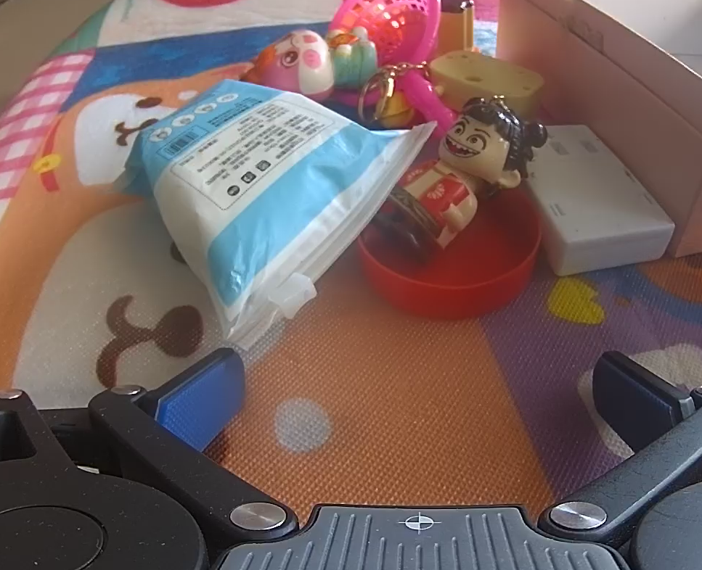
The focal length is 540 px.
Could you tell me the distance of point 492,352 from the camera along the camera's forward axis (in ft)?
0.53

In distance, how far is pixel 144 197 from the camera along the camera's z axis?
0.23 meters

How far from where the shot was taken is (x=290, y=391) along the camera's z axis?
0.16 m

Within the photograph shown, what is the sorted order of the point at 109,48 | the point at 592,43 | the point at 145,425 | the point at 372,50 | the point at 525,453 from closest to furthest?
the point at 145,425, the point at 525,453, the point at 592,43, the point at 372,50, the point at 109,48

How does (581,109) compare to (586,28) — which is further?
(581,109)

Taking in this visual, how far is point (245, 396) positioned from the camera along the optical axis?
14.3 cm

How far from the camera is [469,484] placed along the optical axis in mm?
133

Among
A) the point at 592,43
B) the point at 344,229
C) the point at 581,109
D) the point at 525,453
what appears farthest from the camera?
the point at 581,109

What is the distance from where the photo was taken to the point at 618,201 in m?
0.18

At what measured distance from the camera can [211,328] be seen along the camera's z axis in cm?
17.6

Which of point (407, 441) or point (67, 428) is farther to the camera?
point (407, 441)

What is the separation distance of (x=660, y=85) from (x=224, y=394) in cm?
17.6

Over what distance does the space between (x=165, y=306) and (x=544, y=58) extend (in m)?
0.21

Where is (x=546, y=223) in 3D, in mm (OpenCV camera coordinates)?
(67, -21, 178)

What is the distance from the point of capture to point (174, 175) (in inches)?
6.62

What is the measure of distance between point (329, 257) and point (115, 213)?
0.382 feet

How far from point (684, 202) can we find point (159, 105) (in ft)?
0.92

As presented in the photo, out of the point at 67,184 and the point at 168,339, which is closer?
the point at 168,339

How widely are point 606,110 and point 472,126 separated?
2.83 inches

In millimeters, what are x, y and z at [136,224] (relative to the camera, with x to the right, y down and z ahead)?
(-92, -24, 217)

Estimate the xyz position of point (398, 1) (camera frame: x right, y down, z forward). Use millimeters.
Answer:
(23, -151, 263)

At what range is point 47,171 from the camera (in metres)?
0.25

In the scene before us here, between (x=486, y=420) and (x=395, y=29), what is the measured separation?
0.21m
